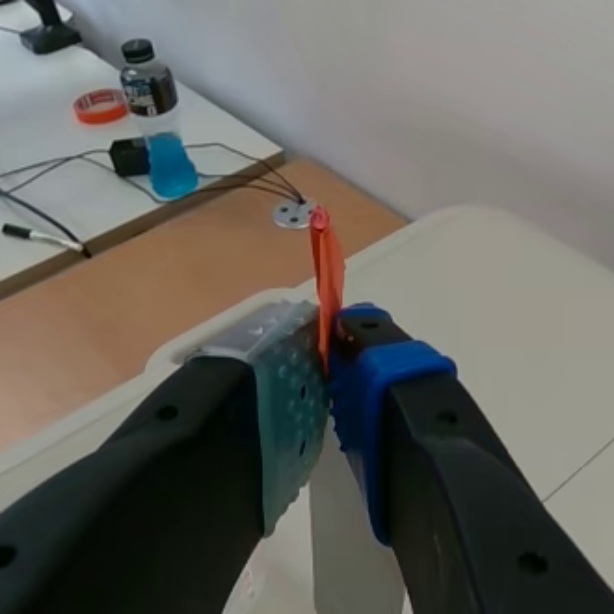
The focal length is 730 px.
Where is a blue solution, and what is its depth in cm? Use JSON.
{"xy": [172, 170], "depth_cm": 106.7}
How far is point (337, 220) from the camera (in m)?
1.034
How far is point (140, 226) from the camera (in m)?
1.040
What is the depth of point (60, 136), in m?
1.206
